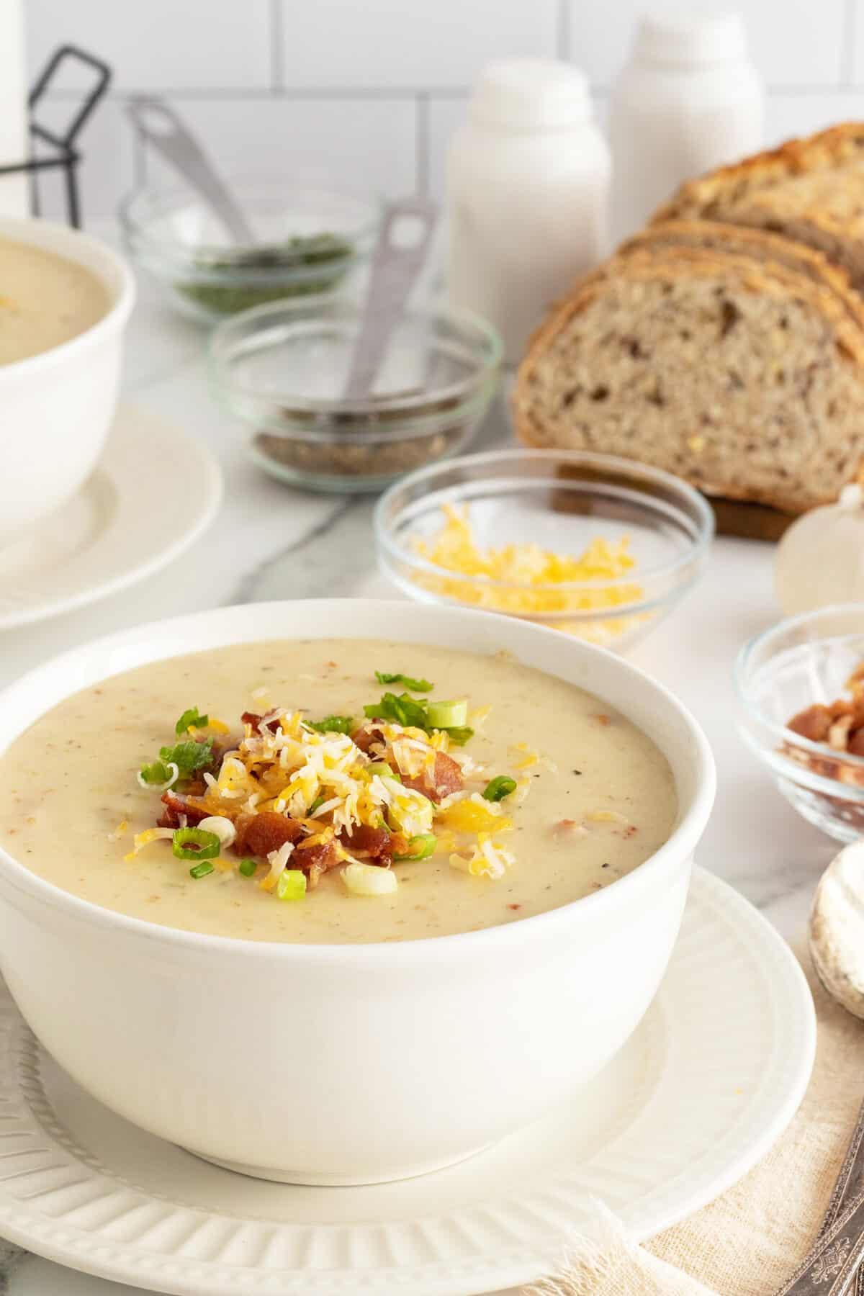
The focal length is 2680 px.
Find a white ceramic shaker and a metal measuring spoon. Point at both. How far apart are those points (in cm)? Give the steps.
White ceramic shaker: at (525, 196), depth ≈ 86.5 cm
Metal measuring spoon: at (389, 289), depth ≈ 86.1 cm
Difference across the image ≈ 5.4 cm
Depth difference = 86.5 - 86.1 = 0.4 cm
Total distance = √(difference across the image² + depth difference²) = √(5.4² + 0.4²) = 5.4 cm
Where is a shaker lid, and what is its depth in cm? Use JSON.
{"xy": [530, 93], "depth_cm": 86.4}
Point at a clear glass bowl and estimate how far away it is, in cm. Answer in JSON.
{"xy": [554, 525], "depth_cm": 79.8}
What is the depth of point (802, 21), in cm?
104.1
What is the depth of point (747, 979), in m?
0.586
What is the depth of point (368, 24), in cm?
102.9
